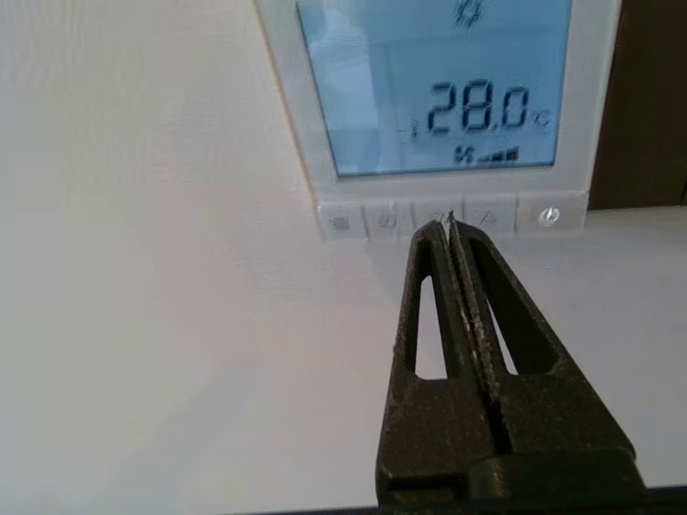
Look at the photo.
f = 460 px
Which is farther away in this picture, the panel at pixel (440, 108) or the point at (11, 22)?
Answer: the point at (11, 22)
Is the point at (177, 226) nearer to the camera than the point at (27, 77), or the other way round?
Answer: the point at (27, 77)
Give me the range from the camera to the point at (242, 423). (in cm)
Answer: 27.5 centimetres
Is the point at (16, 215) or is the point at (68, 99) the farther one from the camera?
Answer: the point at (16, 215)
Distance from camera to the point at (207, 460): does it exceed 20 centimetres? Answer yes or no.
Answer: yes
